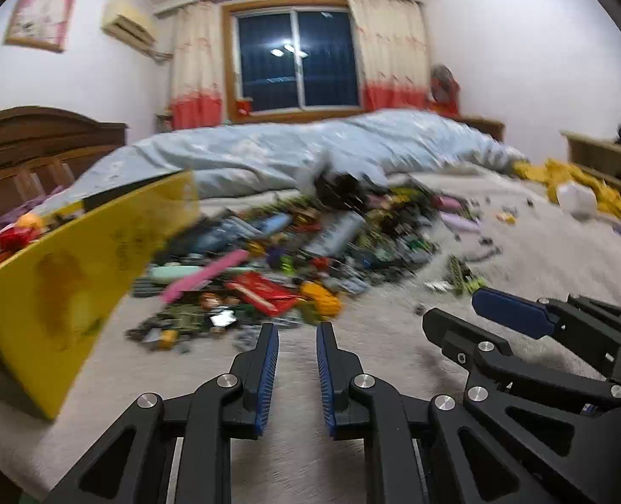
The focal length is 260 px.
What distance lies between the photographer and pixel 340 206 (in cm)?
29.2

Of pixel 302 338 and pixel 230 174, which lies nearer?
pixel 302 338

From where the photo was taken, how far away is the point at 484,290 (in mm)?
133

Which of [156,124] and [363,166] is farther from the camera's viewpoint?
[156,124]

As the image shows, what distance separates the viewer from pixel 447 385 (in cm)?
11.0

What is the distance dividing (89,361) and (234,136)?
78.6cm

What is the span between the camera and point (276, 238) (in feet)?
0.865

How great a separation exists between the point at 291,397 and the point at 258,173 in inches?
21.57

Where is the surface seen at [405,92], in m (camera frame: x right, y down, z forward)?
(1.084, -1.802, 2.439)

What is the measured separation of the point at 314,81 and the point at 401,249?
117.22 inches

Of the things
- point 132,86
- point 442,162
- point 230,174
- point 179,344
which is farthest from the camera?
point 132,86

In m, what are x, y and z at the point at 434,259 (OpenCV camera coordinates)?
(0.113, 0.006, 0.221)

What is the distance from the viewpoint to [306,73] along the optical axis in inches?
97.08

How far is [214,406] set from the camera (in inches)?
2.40

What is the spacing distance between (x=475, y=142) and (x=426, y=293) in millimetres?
833

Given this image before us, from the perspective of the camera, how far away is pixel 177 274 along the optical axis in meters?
0.211

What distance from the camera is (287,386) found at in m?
0.122

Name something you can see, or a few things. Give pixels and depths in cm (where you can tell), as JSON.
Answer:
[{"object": "pink stick", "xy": [204, 275], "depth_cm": 20.2}, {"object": "yellow box", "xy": [69, 275]}, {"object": "red packet", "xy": [264, 292], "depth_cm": 18.3}]
